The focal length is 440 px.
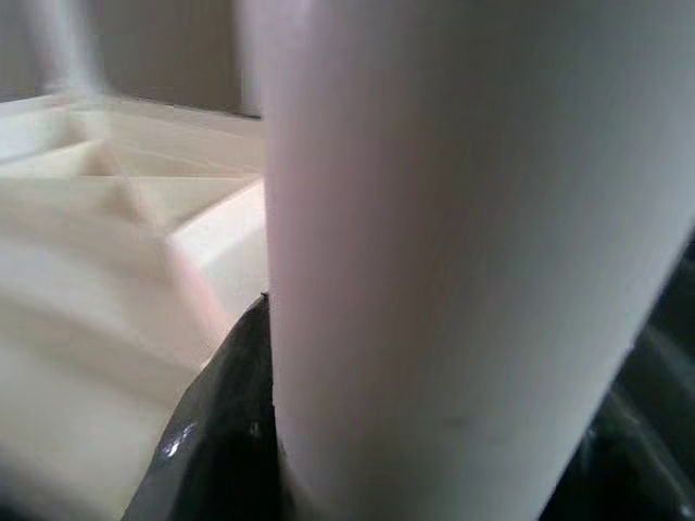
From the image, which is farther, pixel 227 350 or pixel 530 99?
pixel 227 350

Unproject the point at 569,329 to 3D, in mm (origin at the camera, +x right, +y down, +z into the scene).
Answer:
(31, 10, 62)

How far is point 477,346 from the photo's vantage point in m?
0.06

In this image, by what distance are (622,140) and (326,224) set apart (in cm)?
3.8

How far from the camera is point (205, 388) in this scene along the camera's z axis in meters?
0.06

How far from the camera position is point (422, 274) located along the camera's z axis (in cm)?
5.7

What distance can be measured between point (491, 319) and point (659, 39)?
37 millimetres

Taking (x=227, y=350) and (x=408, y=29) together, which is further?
(x=227, y=350)

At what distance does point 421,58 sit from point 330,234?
25 millimetres

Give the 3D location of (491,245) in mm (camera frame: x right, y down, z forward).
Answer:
(17, -1, 54)

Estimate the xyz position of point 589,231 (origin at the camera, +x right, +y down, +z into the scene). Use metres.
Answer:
(0.031, -0.003, 0.056)

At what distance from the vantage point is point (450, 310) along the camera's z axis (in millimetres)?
58

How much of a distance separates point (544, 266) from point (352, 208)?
0.084ft

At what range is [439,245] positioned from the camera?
55 millimetres

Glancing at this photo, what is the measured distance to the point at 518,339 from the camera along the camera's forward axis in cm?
6.0

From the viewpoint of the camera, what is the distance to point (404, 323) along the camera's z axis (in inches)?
2.37

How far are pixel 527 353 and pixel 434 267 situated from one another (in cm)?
1.9

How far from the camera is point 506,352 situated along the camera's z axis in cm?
6.1

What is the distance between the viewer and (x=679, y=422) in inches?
2.46
